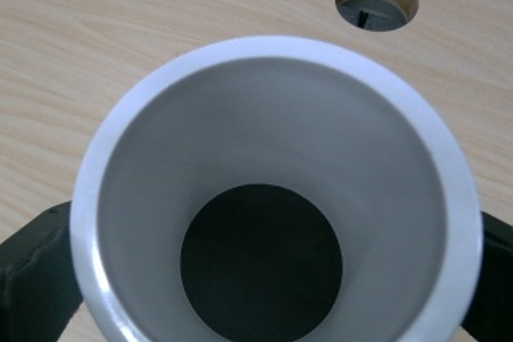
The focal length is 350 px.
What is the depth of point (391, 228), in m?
0.083
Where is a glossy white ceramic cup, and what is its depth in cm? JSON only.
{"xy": [348, 155], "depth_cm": 9.1}
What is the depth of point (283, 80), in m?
0.082
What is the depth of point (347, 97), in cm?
7.9
